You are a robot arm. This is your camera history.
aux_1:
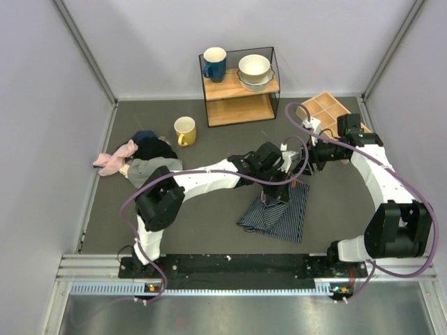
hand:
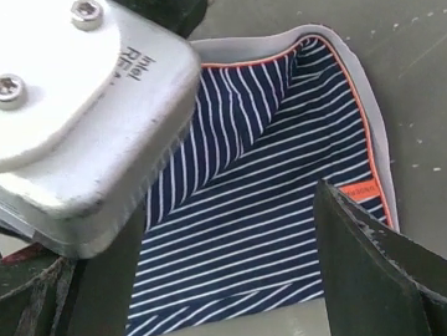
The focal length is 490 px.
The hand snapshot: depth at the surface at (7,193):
3.0 inches
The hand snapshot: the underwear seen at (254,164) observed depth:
12.1 inches
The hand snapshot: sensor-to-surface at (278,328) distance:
12.1 inches
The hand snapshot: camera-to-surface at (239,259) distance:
12.3 inches
